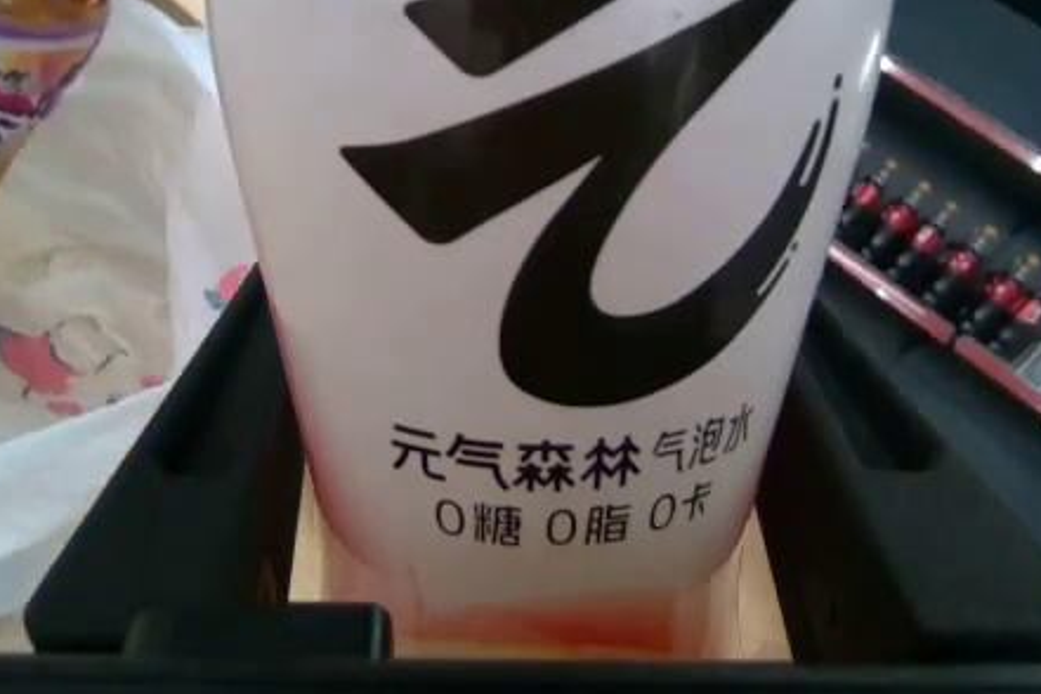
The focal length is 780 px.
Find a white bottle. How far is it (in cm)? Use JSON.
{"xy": [551, 36], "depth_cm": 5.5}
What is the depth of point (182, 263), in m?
0.391
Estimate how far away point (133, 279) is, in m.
0.460
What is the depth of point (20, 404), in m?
0.357
